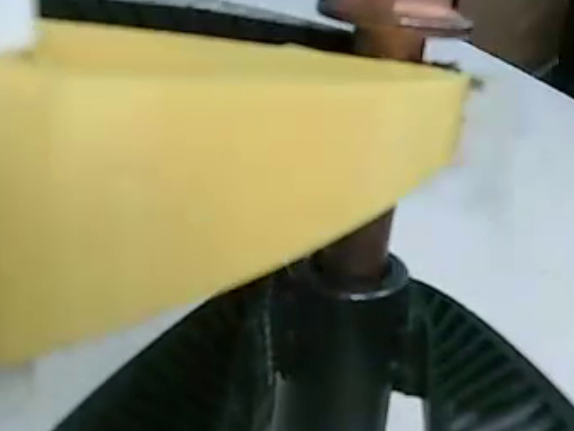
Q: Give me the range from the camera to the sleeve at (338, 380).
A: 12.0 cm
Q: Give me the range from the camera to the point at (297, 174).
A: 7.3 cm
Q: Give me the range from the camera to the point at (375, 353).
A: 11.9 cm
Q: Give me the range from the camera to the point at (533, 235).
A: 33.9 cm
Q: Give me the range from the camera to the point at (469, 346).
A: 11.2 cm
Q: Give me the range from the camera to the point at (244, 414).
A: 10.8 cm
